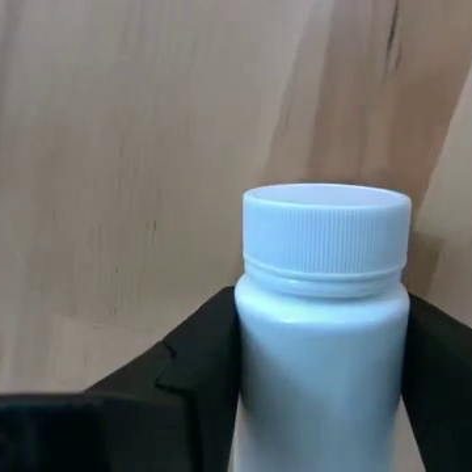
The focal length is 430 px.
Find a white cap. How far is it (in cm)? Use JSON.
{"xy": [327, 230], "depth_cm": 7.7}
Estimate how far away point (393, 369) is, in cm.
8.7
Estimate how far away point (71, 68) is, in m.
0.110
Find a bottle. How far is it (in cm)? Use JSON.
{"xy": [321, 294], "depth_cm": 8.0}
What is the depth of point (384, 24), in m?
0.113
